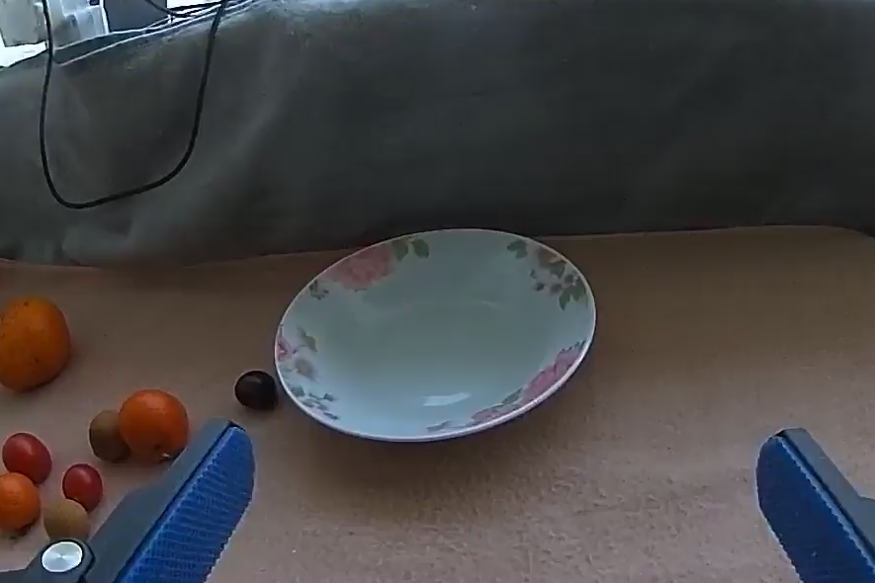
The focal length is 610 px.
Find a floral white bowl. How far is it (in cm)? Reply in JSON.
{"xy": [439, 334], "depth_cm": 36.0}
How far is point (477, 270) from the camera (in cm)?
39.1
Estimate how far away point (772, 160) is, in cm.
38.0
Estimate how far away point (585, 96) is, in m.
0.36
